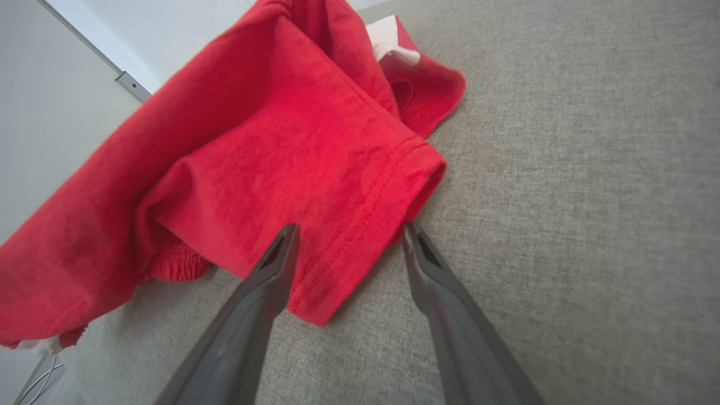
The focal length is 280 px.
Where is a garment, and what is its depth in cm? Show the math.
Position in the image: (273, 139)
Opposite edges: (134, 113), (334, 311)
Apparent size = √((334 − 134)² + (311 − 113)²) = 281 px
True size ≈ 10.7 cm
Distance from the camera = focal length × true size / apparent size = 280 × 10.7 / 281 = 10.7 cm
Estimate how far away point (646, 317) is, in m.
0.065
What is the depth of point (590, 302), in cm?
7.1
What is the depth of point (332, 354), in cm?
9.5
